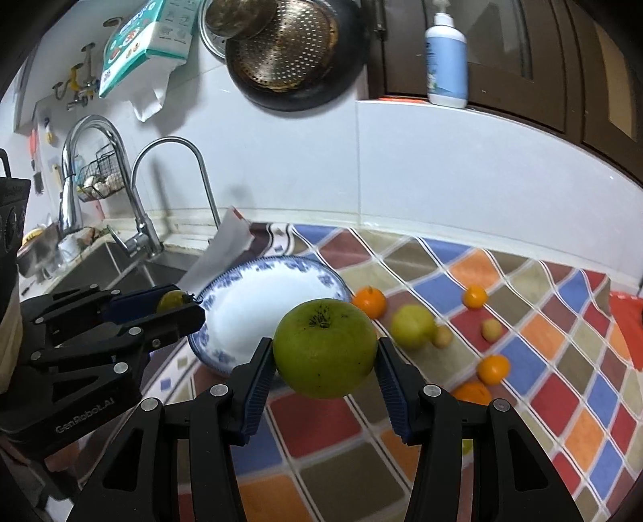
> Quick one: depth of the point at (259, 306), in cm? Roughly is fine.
Relative to the camera, the point at (259, 306) sits at a depth of 33 cm.
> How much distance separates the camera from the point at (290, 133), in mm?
Seen from the camera, the point at (290, 133) lies at a depth of 350 mm.
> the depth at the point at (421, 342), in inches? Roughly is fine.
Along the camera's viewing axis, the point at (421, 342) is 9 in out.
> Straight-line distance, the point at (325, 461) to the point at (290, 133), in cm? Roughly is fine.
The estimated distance from the point at (290, 133) to the point at (325, 461) is 43 cm.
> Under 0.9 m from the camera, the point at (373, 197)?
Yes.
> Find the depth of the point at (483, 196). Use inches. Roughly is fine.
The distance between the lens and the point at (483, 196) is 12 in.
